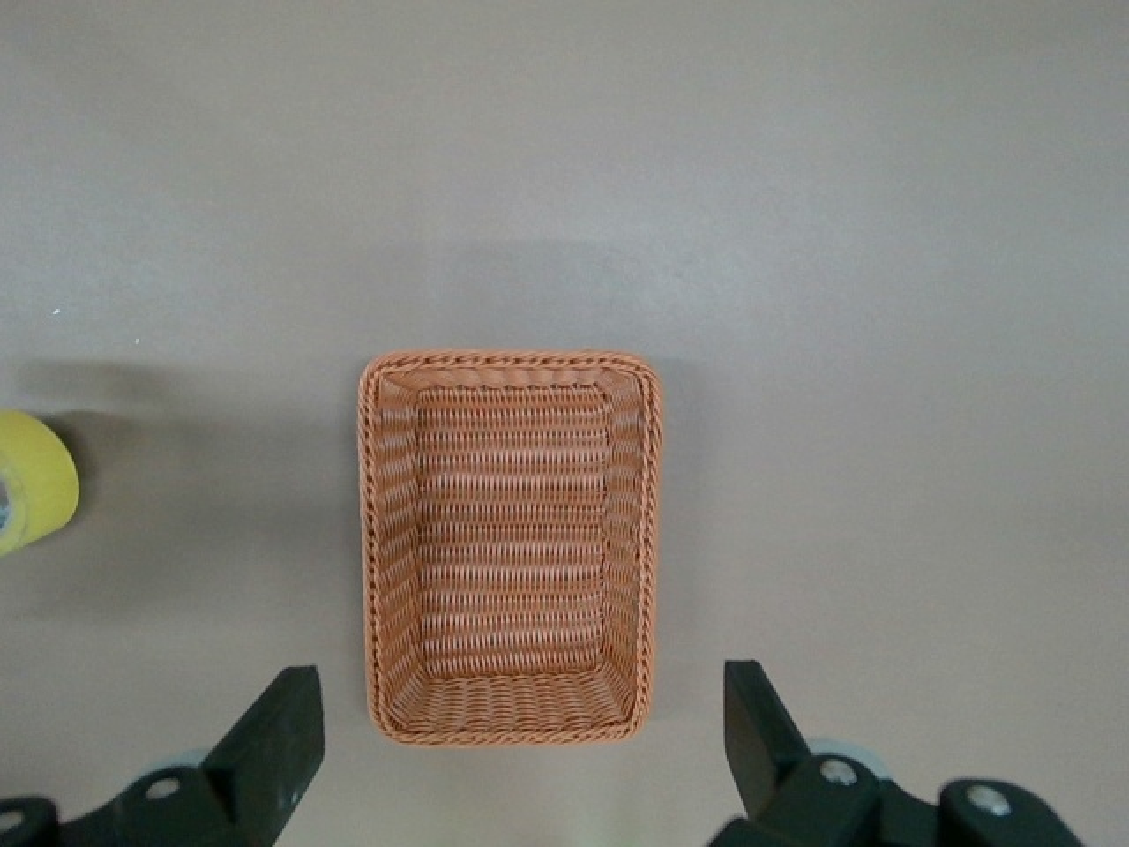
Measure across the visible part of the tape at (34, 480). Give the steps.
True size ≈ 9.9 cm
Edge pixels: (40, 420), (40, 539)
Size in the image = 539 - 420 = 119 px
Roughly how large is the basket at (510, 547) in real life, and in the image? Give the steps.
True size ≈ 33.4 cm
Edge pixels: (509, 355), (509, 742)
Size in the image = 742 - 355 = 387 px
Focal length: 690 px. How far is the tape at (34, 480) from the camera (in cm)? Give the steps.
Distance = focal length · true size / size in the image = 690 · 9.9 / 119 = 57.4 cm
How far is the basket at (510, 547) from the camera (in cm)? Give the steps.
Distance = focal length · true size / size in the image = 690 · 33.4 / 387 = 59.6 cm
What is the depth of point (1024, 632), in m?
0.656
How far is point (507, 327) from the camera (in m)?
0.601
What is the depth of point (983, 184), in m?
0.597
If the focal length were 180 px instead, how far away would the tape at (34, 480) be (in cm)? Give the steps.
Distance = focal length · true size / size in the image = 180 · 9.9 / 119 = 15.0 cm
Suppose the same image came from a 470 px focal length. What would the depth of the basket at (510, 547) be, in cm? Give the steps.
Distance = focal length · true size / size in the image = 470 · 33.4 / 387 = 40.6 cm
